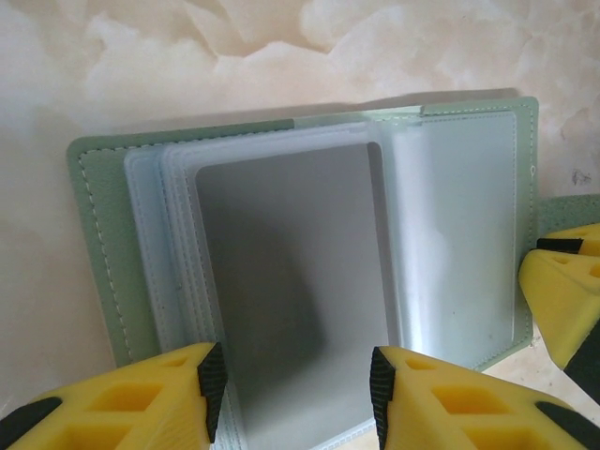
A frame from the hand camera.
Compared with the spot at pixel <48, 165>, is the spot at pixel <538, 352> farther from the camera?

Yep.

Compared with the spot at pixel <547, 108>, is the spot at pixel <97, 87> farther from the camera?

Nope.

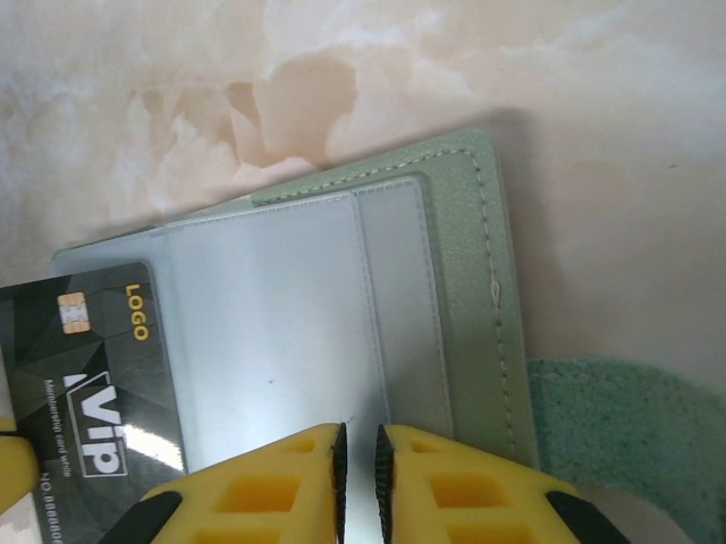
Compared with the spot at pixel <591, 447>, is the spot at pixel <153, 135> farther from the camera?

Yep.

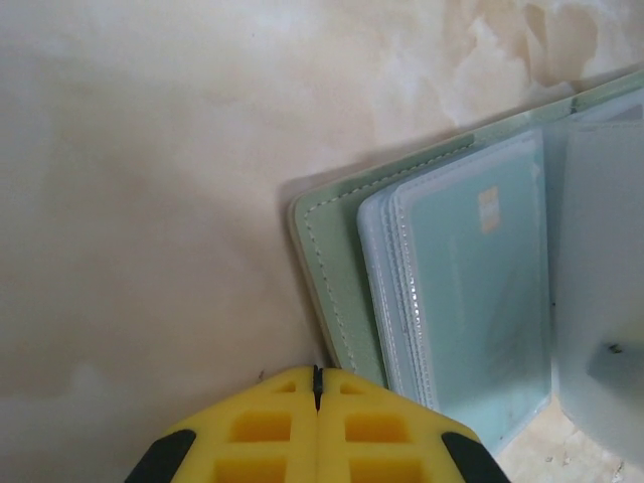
Compared with the spot at pixel <147, 29>, is the spot at pixel <545, 413> farther from the camera?

Yep.

